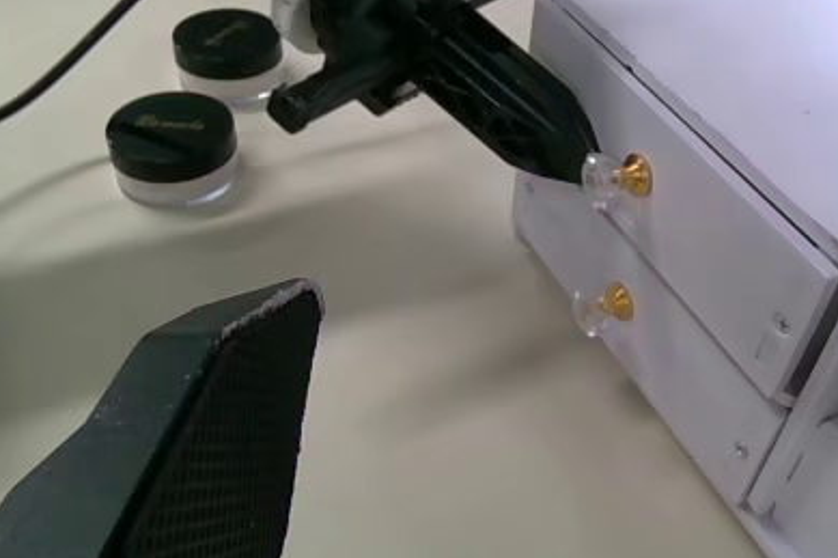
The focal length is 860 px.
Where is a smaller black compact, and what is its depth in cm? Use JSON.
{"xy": [173, 143], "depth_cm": 35.9}
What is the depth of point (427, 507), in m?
0.27
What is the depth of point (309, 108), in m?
0.27
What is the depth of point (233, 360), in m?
0.07
